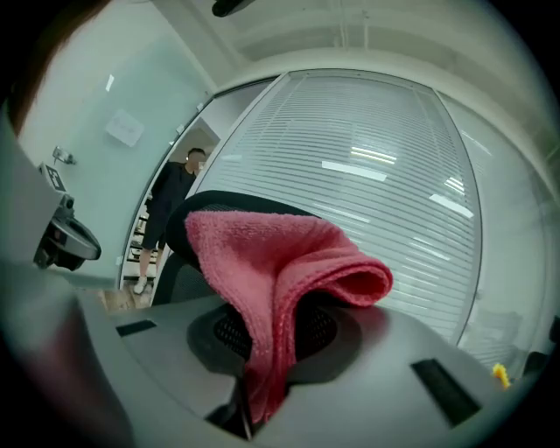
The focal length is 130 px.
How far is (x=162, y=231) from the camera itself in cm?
113.7

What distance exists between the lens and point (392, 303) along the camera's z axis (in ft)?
0.771

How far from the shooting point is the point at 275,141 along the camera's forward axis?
50.7 centimetres

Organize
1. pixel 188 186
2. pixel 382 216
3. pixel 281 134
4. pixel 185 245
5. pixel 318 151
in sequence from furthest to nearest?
pixel 188 186 > pixel 281 134 > pixel 318 151 > pixel 382 216 > pixel 185 245

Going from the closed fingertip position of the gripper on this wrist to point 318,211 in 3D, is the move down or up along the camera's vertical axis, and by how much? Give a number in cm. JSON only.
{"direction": "up", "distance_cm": 7.9}

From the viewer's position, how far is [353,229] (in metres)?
0.322

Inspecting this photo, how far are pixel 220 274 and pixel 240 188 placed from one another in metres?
0.453

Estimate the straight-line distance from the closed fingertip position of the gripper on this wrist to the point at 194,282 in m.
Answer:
0.308

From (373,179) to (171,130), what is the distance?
159.3 centimetres

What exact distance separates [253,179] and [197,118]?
4.431 ft

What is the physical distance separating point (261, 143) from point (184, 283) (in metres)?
0.591

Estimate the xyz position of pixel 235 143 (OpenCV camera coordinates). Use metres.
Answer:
(-0.226, -0.383, 0.587)

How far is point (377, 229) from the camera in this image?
11.86 inches

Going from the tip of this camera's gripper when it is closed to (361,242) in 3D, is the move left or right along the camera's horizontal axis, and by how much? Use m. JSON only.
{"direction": "right", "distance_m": 0.214}

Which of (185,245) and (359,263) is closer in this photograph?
(359,263)

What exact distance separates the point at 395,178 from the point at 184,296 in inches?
27.73

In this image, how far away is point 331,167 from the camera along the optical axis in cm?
39.5

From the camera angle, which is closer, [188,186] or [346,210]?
[346,210]

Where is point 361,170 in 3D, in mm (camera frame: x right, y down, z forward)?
(253, -158, 361)

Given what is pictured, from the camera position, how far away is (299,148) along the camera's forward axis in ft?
1.501

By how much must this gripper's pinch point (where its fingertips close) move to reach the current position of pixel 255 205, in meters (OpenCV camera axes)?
(-0.034, -0.078, 0.104)

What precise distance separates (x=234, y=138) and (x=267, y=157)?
0.874ft

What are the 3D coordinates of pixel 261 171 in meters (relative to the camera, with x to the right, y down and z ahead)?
(-0.074, -0.185, 0.472)

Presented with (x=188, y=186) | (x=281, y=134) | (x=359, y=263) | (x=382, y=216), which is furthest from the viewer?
(x=188, y=186)

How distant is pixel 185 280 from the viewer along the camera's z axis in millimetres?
300

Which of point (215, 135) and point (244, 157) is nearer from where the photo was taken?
point (244, 157)

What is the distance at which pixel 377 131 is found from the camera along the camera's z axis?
383mm
